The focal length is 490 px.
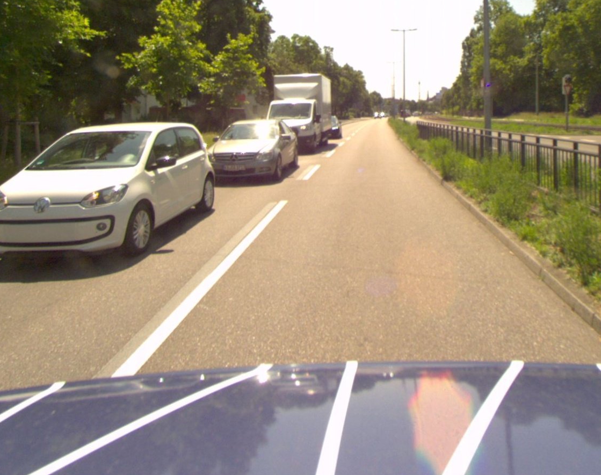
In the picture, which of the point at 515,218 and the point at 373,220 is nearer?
the point at 515,218

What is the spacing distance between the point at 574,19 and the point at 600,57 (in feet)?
20.3

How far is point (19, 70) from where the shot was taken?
1115 cm

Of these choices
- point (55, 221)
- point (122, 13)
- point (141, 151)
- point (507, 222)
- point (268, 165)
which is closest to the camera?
point (55, 221)

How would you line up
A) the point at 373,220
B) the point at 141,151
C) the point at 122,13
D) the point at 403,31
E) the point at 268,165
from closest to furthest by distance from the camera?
the point at 141,151 < the point at 373,220 < the point at 268,165 < the point at 122,13 < the point at 403,31

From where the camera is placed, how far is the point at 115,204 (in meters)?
5.45

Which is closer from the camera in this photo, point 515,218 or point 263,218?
point 515,218

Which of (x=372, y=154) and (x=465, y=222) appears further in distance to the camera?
(x=372, y=154)

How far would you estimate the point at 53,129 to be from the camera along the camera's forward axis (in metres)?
18.5

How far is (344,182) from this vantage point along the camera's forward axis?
11611 mm

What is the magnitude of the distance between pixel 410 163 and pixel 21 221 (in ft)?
38.2

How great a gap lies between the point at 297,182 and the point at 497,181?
581 centimetres

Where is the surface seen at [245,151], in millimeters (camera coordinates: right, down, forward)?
(-1230, -1967, 11227)

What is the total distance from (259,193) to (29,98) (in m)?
5.93

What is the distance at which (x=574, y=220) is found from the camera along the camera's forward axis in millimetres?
5104

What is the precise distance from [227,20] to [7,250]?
107 ft

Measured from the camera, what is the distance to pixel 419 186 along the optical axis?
414 inches

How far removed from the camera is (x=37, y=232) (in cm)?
533

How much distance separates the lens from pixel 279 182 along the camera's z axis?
11.4 meters

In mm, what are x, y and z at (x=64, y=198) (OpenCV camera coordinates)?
(-2481, -461, 5564)

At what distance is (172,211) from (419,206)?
4.15 metres

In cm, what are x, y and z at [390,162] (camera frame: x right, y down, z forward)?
(295, -240, 1556)

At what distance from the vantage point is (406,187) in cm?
1048
